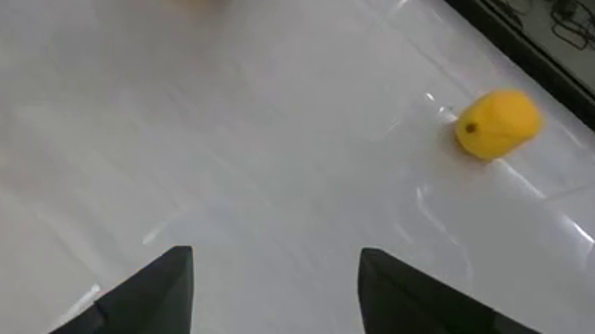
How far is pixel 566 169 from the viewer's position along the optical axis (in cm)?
42.5

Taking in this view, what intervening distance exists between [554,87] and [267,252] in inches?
12.95

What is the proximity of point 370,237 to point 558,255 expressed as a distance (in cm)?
15.9

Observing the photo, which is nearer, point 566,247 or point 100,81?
point 100,81

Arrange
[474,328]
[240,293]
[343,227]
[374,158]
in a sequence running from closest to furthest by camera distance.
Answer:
[474,328] < [240,293] < [343,227] < [374,158]

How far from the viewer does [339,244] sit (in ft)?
0.99

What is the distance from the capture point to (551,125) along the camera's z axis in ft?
1.46

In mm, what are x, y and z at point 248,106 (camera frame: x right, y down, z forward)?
(-34, -40, 321)

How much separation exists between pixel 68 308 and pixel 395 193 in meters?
0.22

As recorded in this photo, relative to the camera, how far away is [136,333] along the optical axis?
6.2cm

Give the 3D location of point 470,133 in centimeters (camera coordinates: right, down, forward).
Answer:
(12.3, -2.4, 36.2)

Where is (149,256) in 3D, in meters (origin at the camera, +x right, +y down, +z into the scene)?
(-0.080, 0.048, 0.249)

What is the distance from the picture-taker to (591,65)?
2.20m

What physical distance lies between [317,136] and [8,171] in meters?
0.19

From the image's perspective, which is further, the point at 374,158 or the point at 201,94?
the point at 374,158

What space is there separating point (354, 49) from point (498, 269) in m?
0.19

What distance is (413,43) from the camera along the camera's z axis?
42.2cm

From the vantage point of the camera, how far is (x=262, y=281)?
270 mm

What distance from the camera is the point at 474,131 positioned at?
0.36m

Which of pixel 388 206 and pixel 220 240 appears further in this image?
pixel 388 206

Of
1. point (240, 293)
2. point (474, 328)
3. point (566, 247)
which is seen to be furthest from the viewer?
point (566, 247)

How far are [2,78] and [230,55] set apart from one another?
14.8 cm

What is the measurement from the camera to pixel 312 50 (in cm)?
37.0
